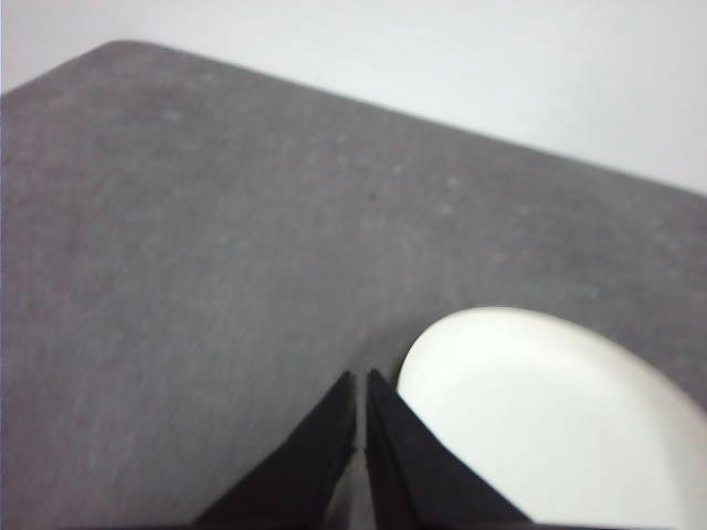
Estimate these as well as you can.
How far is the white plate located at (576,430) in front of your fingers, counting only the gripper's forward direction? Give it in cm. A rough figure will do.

14 cm.

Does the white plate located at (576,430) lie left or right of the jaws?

Right.

